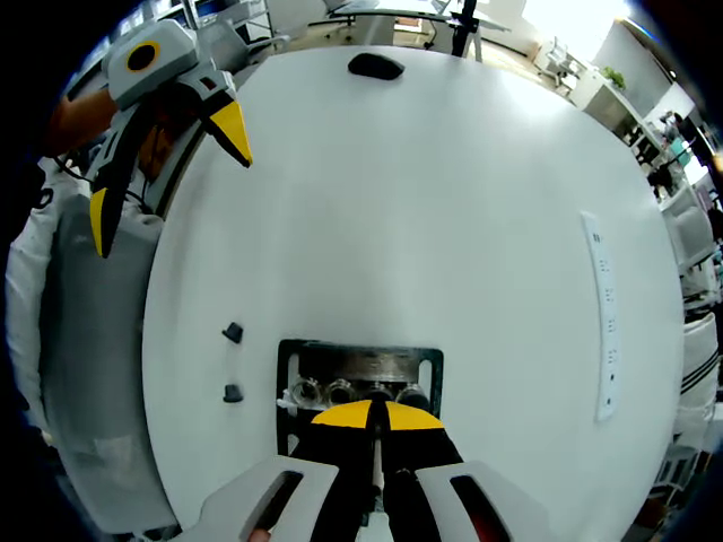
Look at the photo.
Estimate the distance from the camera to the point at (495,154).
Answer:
25.1 cm
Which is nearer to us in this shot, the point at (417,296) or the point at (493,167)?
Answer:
the point at (417,296)
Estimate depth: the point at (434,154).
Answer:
24.4 cm
